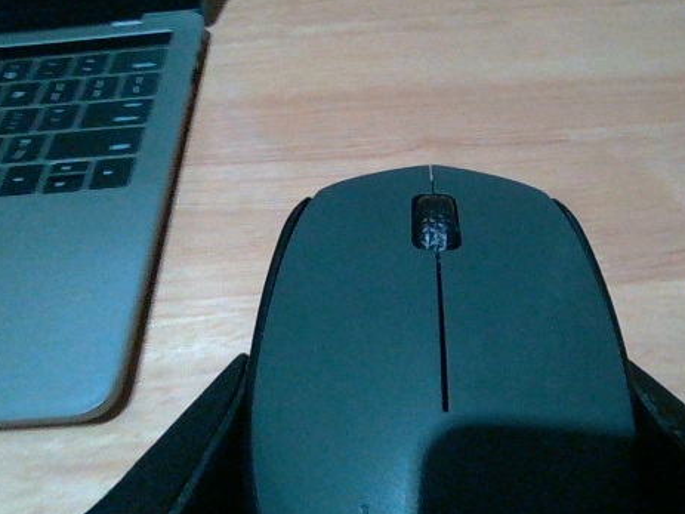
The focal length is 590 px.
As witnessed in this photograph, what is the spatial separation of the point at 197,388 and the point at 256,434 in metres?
0.114

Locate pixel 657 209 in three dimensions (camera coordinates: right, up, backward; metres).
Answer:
(0.114, 0.017, -0.207)

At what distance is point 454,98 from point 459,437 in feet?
0.676

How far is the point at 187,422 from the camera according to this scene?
0.079 metres

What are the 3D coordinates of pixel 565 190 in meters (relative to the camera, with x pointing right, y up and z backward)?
(0.084, 0.025, -0.217)

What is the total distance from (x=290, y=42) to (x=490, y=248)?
23.3cm

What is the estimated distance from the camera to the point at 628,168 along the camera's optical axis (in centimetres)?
22.0

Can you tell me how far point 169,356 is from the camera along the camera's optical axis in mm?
197

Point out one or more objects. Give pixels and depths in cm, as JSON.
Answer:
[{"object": "mouse", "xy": [440, 382], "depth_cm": 7.9}]

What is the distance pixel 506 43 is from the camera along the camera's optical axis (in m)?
0.274

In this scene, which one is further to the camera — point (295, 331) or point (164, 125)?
point (164, 125)

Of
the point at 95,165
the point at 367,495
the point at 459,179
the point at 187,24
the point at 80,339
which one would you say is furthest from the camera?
the point at 187,24

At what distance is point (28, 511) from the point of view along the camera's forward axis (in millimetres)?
173

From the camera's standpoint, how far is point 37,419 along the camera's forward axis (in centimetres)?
18.1

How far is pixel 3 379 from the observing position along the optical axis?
18.8cm

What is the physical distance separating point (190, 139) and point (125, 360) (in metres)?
0.110

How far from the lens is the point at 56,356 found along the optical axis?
191 mm

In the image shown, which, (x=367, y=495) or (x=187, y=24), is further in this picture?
(x=187, y=24)
